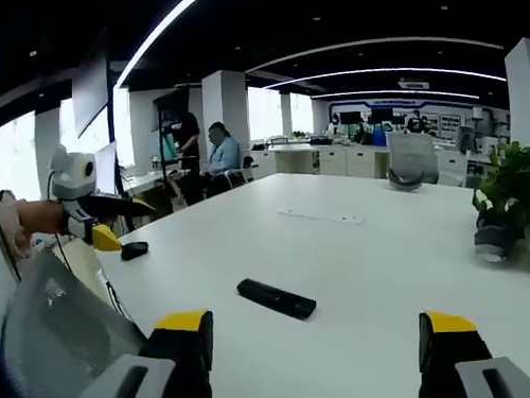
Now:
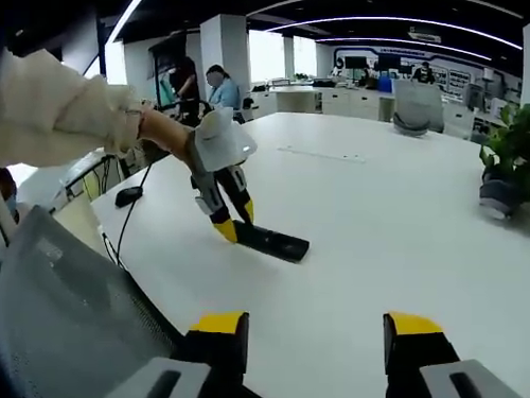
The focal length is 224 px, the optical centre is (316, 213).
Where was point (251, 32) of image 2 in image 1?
[250, 89]
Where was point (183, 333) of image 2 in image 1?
hidden
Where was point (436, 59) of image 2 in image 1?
[426, 106]
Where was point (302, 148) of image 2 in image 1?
[302, 211]
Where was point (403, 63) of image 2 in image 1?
[395, 113]
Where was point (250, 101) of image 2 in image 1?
[250, 159]
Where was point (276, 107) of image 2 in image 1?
[275, 166]
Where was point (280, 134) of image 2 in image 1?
[281, 197]
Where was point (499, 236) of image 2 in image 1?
[497, 277]
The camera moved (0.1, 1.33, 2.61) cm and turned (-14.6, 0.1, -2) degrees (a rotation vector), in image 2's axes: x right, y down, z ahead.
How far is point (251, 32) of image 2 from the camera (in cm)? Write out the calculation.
In image 1: (250, 89)
Lens distortion: too large to triangulate
Depth: about 373.6 cm
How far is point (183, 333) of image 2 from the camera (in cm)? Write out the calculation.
In image 1: hidden, so can't triangulate
Depth: about 21.7 cm
